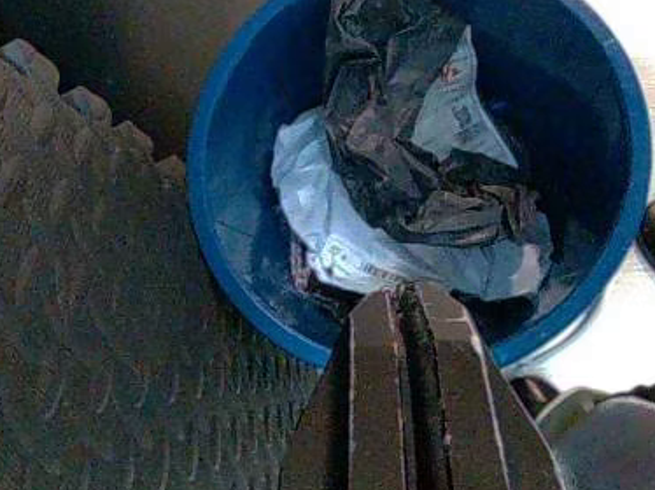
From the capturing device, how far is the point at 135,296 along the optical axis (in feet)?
1.066

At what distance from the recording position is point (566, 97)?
0.475 metres

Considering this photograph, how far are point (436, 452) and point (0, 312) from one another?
0.602 feet

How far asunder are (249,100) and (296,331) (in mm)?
172

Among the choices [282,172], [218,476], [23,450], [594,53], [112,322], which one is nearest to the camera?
[23,450]

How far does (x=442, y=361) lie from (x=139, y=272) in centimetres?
27.6

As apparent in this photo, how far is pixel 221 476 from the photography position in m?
0.363

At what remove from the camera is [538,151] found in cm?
51.7

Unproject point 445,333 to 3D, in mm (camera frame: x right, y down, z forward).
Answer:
(15, 11, 90)

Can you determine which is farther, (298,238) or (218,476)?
(298,238)

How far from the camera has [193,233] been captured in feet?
1.553

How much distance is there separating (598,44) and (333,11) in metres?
0.172

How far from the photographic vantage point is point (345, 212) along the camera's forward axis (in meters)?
0.504

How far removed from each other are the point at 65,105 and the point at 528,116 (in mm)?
334

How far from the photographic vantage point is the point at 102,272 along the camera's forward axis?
0.973 feet

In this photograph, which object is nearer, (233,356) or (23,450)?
(23,450)

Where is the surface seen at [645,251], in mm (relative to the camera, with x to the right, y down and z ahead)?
(280, 5, 629)

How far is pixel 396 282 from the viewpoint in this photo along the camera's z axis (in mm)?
510

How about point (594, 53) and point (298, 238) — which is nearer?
point (594, 53)

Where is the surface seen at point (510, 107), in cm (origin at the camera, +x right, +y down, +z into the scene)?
(13.5, -10.2, 52.5)

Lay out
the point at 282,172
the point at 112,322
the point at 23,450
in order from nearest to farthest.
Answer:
1. the point at 23,450
2. the point at 112,322
3. the point at 282,172

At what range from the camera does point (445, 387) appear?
8.1 centimetres

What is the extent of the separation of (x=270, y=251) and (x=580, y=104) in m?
0.233
